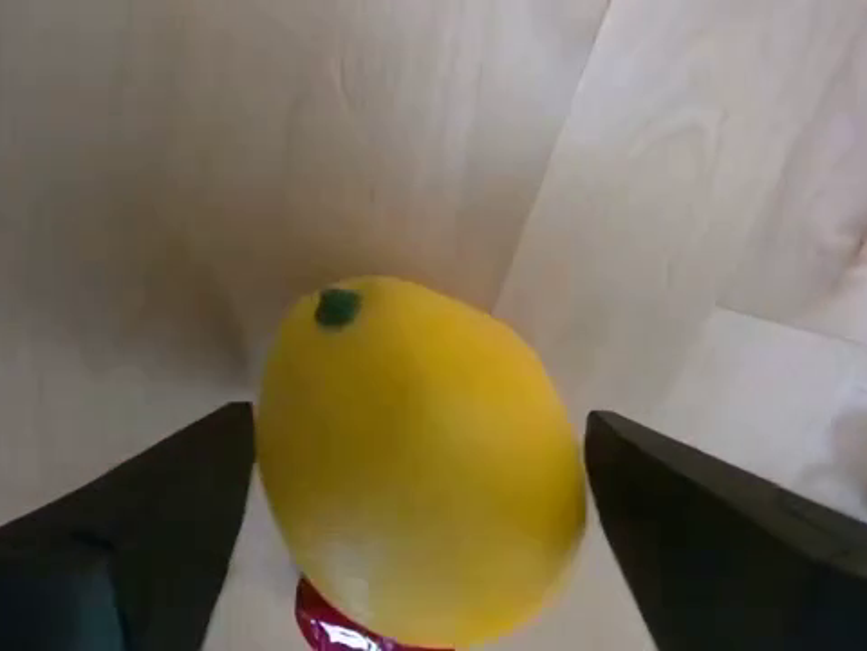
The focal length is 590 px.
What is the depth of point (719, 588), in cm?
7.2
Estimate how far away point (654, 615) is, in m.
0.09
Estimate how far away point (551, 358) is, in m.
0.13
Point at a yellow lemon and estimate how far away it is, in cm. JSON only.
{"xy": [418, 462], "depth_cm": 8.0}
